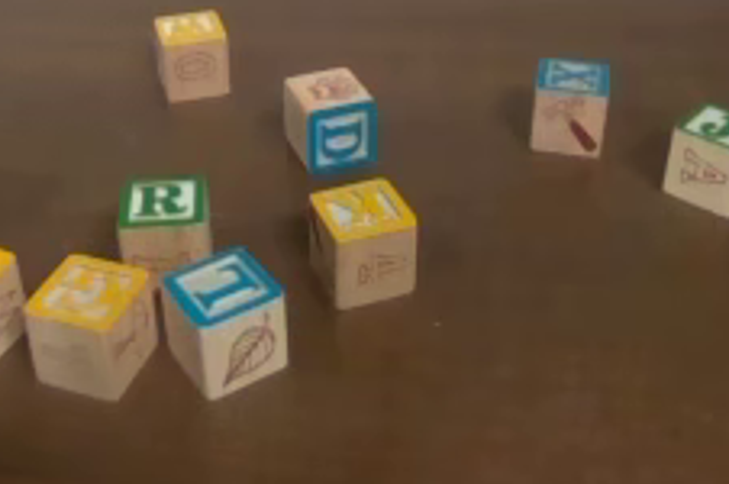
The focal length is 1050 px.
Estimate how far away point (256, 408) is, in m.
0.331
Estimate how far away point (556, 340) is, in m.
0.361
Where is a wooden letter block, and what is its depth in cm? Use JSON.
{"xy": [227, 304], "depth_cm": 32.7}
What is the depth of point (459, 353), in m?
0.356
